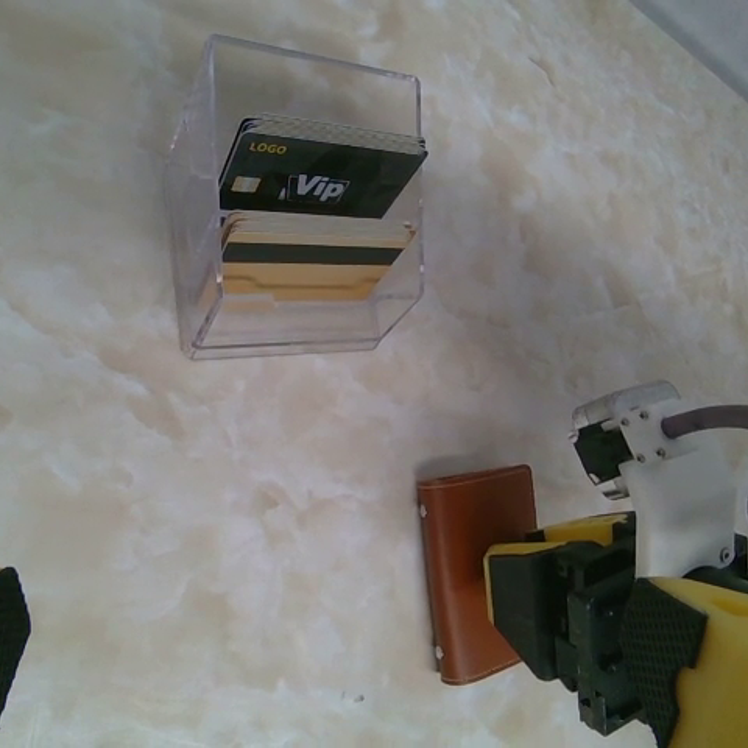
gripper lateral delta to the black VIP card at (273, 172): left 21mm
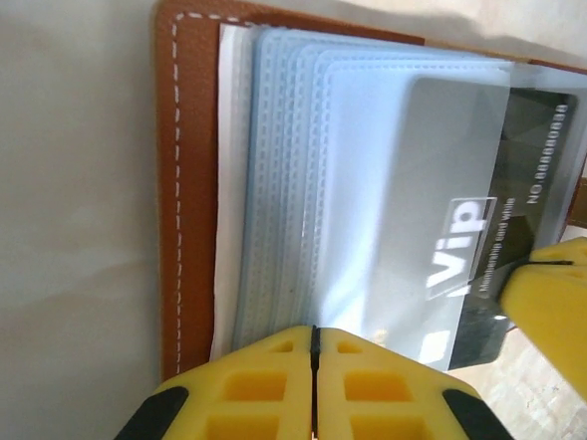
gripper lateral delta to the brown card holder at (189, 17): left 19mm
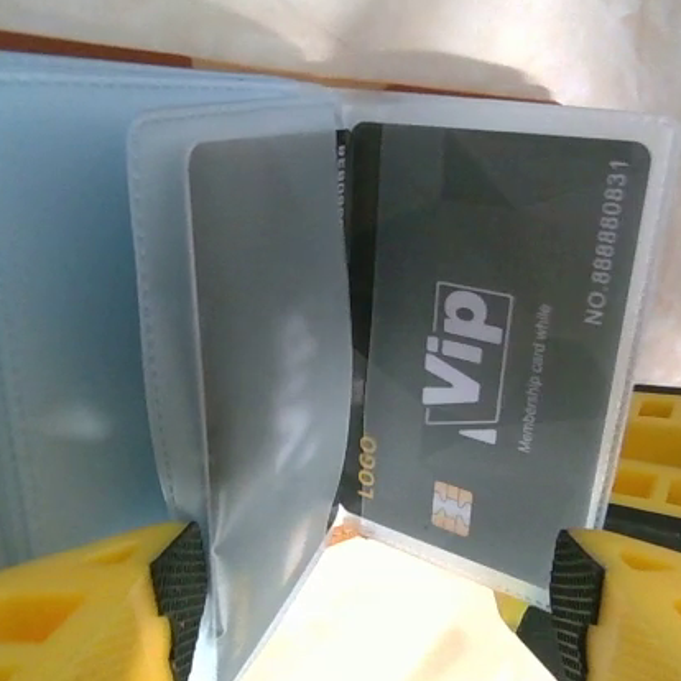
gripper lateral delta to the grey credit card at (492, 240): right 19mm
